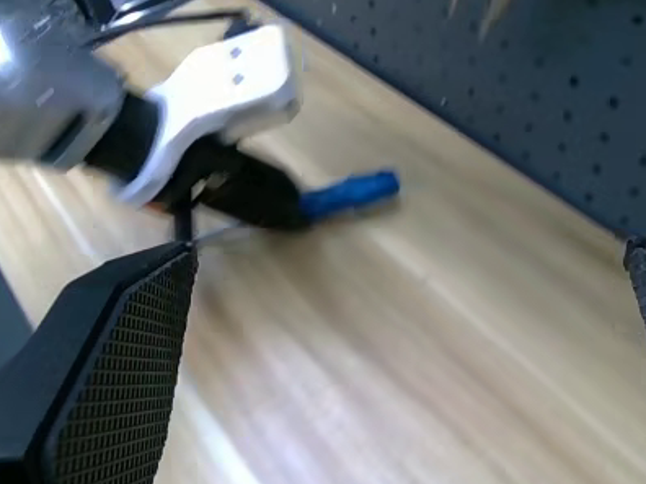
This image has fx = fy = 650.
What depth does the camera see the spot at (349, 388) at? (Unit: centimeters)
Roughly 33.9 cm from the viewpoint.

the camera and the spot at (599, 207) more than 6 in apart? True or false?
True

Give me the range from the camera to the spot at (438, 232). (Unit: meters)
About 0.392 m.

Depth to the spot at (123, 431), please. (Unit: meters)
Its depth is about 0.075 m.

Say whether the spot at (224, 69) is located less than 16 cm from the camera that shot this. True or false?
False

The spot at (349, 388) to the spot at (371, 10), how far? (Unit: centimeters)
About 26.8 cm.

